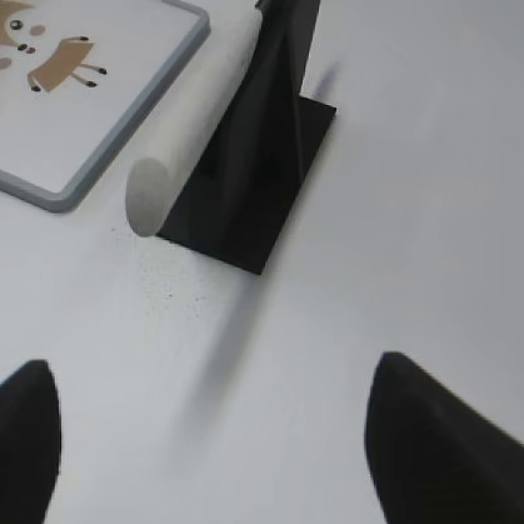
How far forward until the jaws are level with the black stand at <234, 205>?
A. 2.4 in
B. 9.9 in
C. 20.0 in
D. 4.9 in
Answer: B.
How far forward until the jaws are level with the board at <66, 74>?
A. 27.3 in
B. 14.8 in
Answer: B.
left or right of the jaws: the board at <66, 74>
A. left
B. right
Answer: A.
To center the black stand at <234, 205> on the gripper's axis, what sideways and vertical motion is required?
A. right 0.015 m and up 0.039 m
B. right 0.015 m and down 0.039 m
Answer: B.
